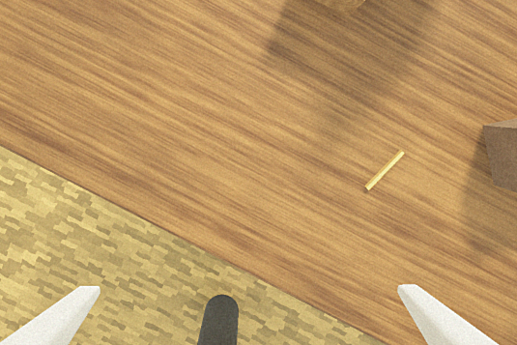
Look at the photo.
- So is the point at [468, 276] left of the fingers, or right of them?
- right
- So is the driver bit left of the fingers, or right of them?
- right
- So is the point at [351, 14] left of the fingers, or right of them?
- right
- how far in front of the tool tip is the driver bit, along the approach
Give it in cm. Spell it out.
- eleven centimetres
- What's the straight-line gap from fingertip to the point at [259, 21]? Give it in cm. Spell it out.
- sixteen centimetres
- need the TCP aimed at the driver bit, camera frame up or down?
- up
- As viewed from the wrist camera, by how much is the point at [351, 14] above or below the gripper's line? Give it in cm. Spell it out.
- up eleven centimetres
